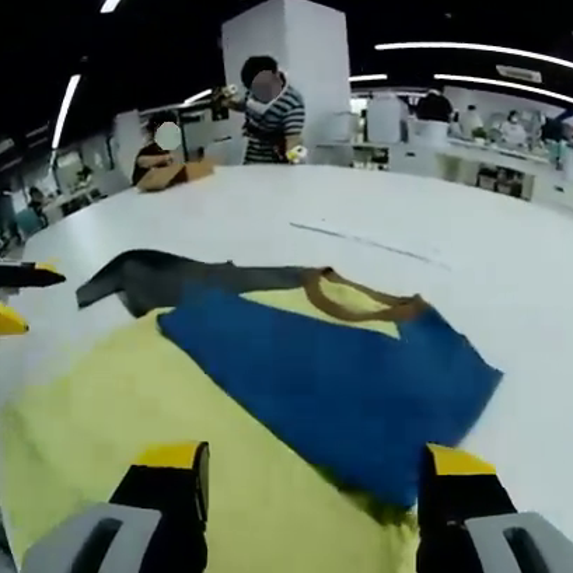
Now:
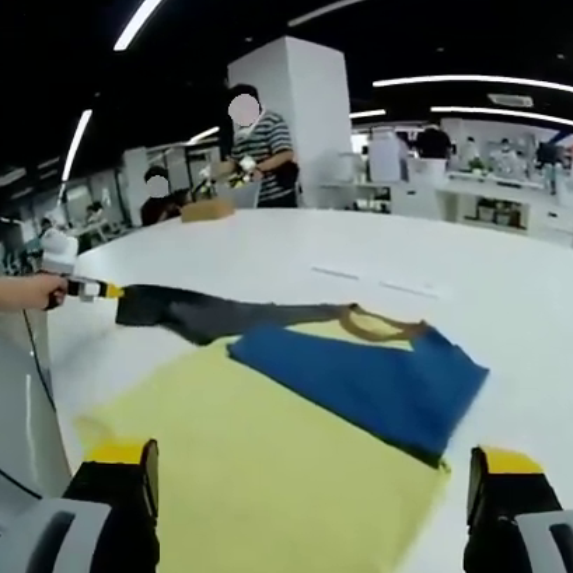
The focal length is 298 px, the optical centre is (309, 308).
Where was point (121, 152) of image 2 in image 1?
[112, 116]
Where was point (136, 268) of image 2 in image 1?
[105, 231]
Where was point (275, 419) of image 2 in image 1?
[198, 427]
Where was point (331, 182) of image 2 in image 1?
[326, 142]
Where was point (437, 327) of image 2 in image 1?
[436, 305]
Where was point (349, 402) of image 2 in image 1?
[301, 410]
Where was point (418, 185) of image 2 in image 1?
[417, 147]
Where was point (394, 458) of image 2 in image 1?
[355, 506]
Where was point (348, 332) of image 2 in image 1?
[313, 306]
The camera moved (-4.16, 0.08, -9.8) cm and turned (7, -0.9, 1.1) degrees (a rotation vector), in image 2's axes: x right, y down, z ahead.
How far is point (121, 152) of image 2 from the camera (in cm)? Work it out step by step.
Match in image 1: (112, 116)
Lens distortion: too large to triangulate
Depth: about 393.3 cm
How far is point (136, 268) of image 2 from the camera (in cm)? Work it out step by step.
Match in image 1: (105, 231)
Lens distortion: too large to triangulate
Depth: about 85.2 cm
